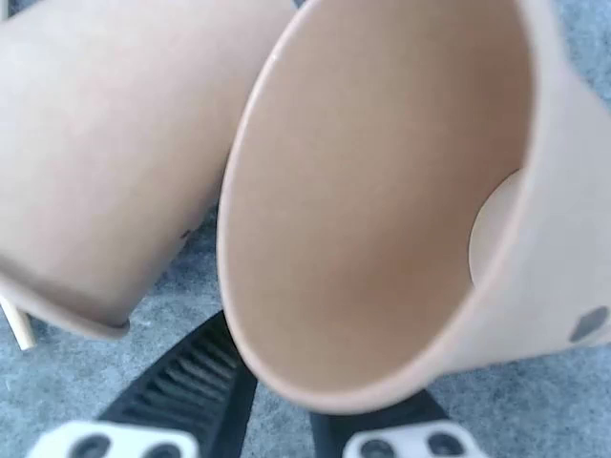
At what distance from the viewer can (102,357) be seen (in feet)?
0.45

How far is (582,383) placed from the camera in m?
0.14

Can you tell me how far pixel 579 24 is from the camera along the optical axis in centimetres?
14.9

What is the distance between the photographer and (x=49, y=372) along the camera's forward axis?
0.14 meters

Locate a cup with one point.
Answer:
[382,190]

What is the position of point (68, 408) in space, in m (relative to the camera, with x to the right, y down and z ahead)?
(-0.080, 0.058, 0.139)

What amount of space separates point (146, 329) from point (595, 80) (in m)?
0.17

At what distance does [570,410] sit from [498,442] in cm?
2.5

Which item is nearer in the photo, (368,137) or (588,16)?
(368,137)

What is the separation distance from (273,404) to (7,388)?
8.4cm

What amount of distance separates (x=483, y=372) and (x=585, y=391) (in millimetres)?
33

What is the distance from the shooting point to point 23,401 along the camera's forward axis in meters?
0.14

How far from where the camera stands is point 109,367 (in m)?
0.14

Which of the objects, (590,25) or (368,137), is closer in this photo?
(368,137)

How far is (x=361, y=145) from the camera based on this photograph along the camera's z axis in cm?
11.6

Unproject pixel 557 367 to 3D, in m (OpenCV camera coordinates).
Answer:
(0.077, 0.044, 0.138)

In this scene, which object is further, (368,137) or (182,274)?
(182,274)

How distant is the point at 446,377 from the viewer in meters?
0.14
